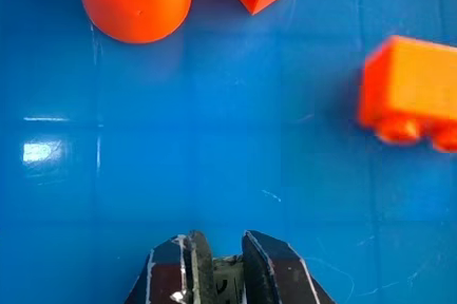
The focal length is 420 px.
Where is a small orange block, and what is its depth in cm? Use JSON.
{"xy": [445, 93], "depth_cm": 10.1}
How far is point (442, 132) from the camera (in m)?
0.11
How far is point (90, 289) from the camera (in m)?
0.10
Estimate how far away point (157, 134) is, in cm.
11.2
